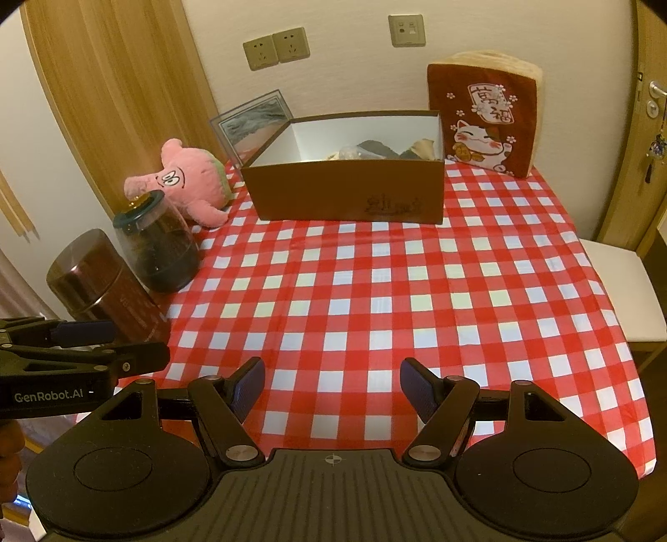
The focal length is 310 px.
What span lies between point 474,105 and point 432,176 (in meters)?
0.240

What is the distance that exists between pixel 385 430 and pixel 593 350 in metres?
0.276

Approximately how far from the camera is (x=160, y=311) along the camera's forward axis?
0.428 meters

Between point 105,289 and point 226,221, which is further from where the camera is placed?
point 226,221

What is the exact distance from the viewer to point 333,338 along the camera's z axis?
0.378 metres

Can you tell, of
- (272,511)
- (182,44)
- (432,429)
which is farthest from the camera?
(182,44)

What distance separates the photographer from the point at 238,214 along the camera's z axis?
1.996 feet

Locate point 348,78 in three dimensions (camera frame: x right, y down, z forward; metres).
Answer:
(0.038, -0.544, 0.674)

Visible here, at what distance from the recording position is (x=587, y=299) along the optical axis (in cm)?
32.3

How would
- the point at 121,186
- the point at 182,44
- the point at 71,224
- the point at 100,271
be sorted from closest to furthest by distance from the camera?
the point at 100,271 < the point at 71,224 < the point at 121,186 < the point at 182,44

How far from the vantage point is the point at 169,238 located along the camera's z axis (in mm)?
442

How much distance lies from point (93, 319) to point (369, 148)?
57.1cm

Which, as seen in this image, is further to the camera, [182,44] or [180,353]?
[182,44]

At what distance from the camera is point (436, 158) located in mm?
560

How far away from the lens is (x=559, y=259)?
1.246 ft

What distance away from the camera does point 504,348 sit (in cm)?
31.8

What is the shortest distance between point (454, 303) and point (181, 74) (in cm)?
79.6

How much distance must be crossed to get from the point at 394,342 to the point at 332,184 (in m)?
0.265

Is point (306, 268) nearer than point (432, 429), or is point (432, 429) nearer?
point (432, 429)

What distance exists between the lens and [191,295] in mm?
477

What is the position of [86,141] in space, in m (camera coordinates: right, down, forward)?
(-0.421, -0.250, 0.359)

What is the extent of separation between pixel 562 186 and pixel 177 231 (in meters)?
1.083

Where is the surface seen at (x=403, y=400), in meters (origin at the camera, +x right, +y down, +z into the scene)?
(0.074, 0.117, 0.307)
